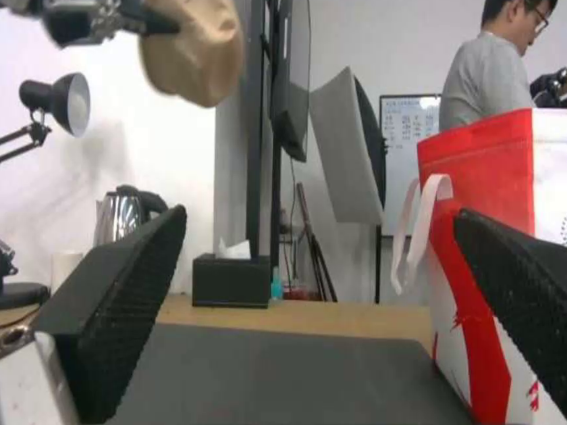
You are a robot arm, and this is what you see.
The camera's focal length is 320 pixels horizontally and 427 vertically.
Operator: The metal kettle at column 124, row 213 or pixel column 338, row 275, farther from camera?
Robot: Pixel column 338, row 275.
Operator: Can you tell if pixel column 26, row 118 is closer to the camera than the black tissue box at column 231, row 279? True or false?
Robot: False.
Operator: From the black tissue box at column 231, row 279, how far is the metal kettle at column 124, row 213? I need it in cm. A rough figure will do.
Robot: 31 centimeters.
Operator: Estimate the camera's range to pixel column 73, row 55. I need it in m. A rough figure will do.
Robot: 1.02 meters.
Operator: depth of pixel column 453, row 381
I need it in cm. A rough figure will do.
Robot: 44 centimeters.
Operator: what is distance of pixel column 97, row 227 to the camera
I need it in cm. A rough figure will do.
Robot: 87 centimeters.
